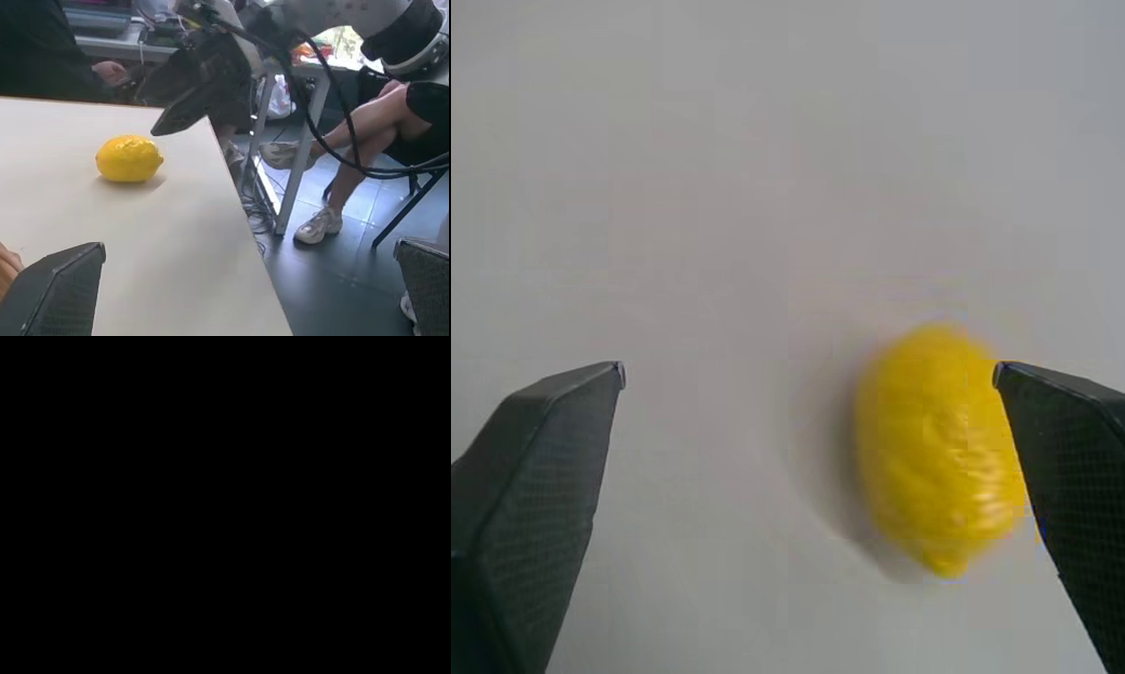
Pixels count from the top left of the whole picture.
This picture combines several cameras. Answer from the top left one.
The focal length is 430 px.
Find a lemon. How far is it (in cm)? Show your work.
Location: (128, 159)
Endpoints: (95, 158), (163, 158)
Size in pixels = 163 - 95 = 68 px
True size ≈ 7.4 cm
Distance from the camera = focal length × true size / size in pixels = 430 × 7.4 / 68 = 46.8 cm
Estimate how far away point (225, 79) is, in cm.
34.9
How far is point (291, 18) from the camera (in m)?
0.35
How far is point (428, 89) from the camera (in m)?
0.36
